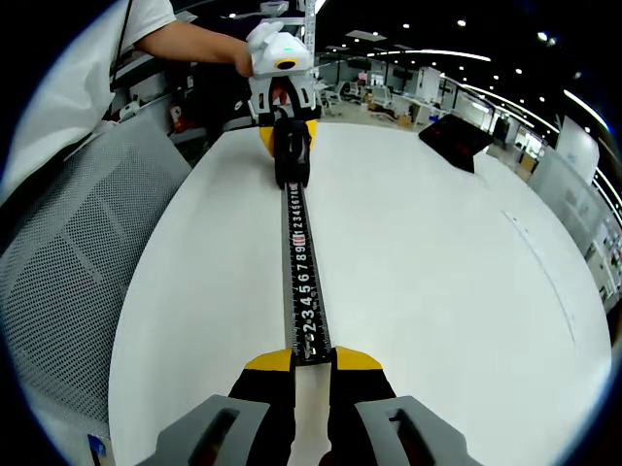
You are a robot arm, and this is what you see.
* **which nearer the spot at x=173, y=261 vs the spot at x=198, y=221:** spot at x=173, y=261
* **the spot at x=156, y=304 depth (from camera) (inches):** 5
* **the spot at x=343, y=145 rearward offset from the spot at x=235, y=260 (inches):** 9
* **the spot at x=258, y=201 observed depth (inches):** 10
